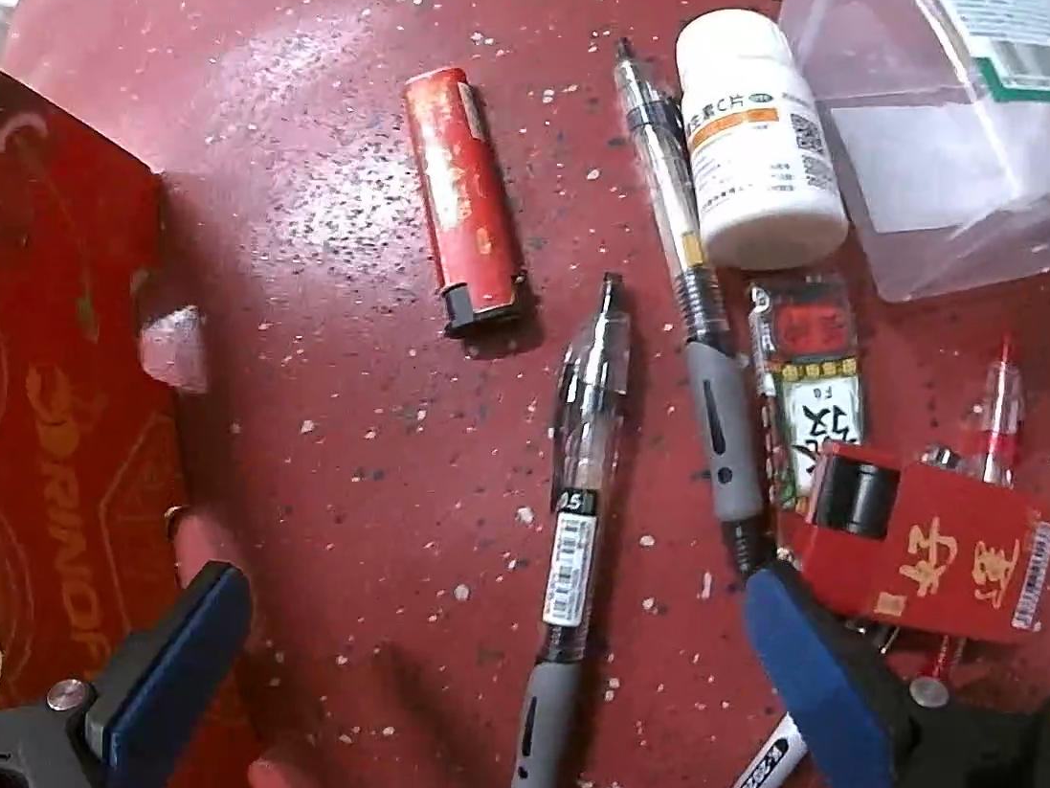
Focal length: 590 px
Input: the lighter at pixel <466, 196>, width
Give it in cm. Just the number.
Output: 2
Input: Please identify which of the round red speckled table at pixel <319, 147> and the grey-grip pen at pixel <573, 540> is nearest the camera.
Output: grey-grip pen
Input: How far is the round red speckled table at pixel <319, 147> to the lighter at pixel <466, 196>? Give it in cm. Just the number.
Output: 6
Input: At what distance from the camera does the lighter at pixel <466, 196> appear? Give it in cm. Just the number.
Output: 13
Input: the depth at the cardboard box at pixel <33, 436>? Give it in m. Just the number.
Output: 0.10
